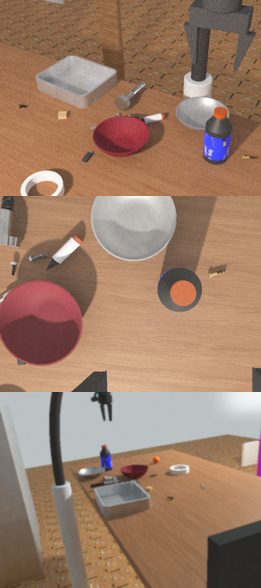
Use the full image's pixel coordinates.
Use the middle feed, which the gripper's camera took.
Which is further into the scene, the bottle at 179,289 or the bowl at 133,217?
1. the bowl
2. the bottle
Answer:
1. the bowl
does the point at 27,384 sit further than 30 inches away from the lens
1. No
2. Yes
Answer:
1. No
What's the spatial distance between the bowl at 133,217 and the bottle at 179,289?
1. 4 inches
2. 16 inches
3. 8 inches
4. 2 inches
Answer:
3. 8 inches
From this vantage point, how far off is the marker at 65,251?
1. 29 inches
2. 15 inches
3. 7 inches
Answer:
2. 15 inches
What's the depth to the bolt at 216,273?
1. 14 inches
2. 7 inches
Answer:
1. 14 inches
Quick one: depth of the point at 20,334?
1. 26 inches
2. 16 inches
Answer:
2. 16 inches
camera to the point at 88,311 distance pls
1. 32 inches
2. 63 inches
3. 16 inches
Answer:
3. 16 inches
